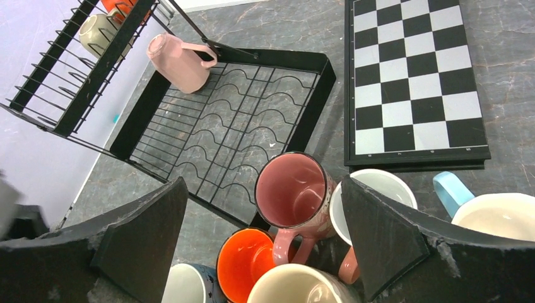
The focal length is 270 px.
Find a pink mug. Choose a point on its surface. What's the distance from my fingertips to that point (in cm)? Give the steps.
Where the fingertips would meet: pixel (263, 183), depth ≈ 15.0 cm
Pink mug: pixel (294, 187), depth ≈ 38.2 cm
Ahead = object depth - fingertip depth = 38.2 - 15.0 = 23.2 cm
Right of the fingertips ≈ 4.1 cm
Down from the fingertips ≈ 3.3 cm
Straight-line distance = sqrt(ahead^2 + right^2 + down^2) = sqrt(23.2^2 + 4.1^2 + 3.3^2) = 23.8 cm
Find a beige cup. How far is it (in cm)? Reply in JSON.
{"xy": [99, 28], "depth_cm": 39.0}
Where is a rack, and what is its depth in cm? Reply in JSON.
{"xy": [205, 136], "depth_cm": 52.8}
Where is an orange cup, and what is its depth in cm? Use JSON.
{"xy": [246, 262], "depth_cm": 36.6}
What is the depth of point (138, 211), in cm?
9.5
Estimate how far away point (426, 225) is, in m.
0.080
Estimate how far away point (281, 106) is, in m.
0.469
